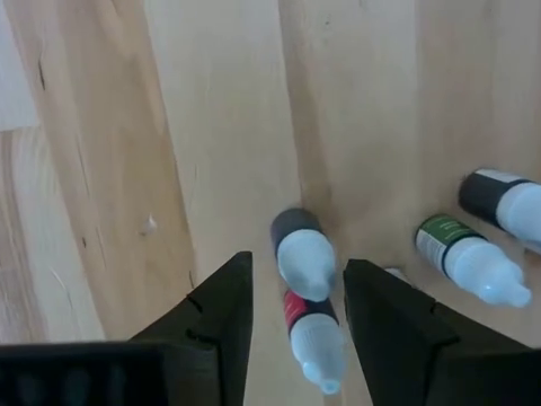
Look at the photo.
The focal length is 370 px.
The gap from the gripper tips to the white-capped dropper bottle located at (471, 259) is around 2.1in.
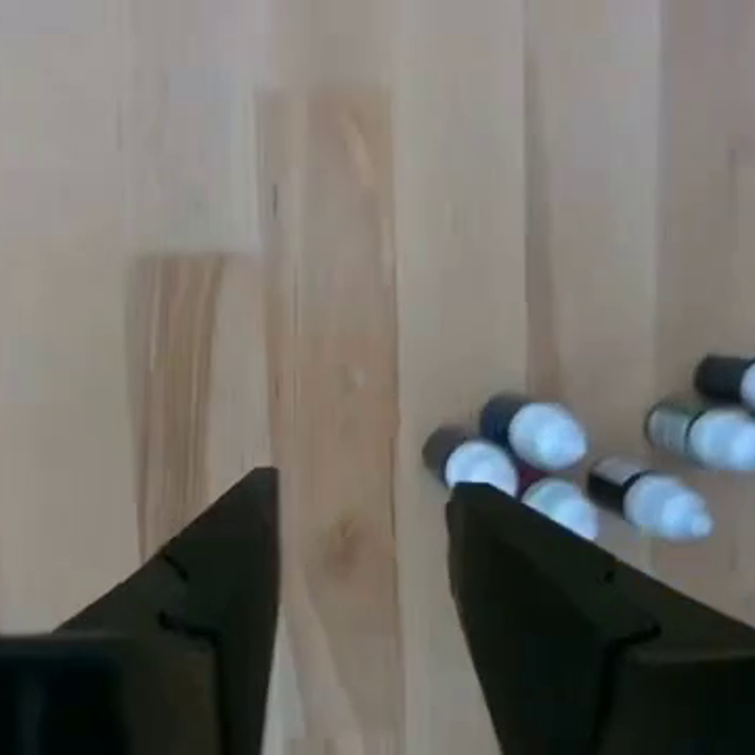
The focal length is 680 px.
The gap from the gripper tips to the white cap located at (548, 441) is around 3.9in.
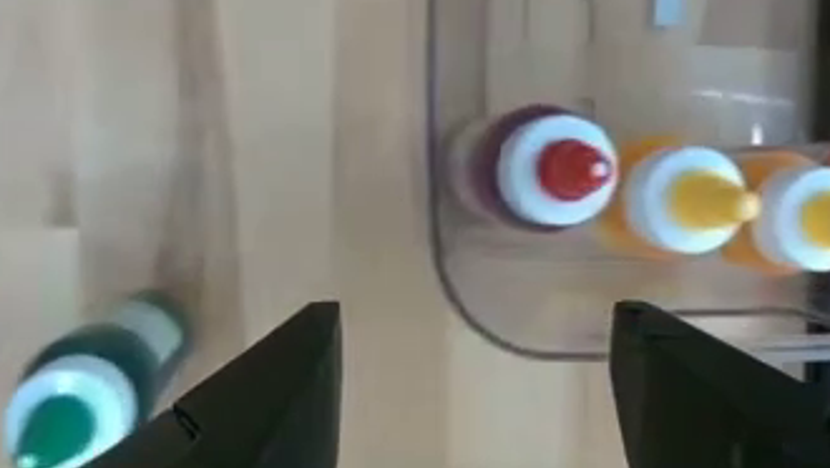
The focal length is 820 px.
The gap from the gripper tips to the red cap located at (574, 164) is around 3.9in.
